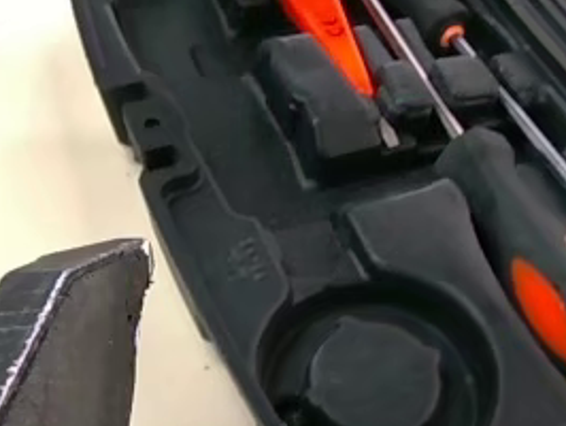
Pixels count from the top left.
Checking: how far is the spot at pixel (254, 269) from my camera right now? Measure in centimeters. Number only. 21
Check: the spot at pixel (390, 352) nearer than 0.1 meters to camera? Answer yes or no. No.
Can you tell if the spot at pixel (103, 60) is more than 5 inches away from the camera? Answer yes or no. Yes.
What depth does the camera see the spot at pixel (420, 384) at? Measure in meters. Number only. 0.20
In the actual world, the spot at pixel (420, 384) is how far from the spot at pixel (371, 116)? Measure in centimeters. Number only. 9
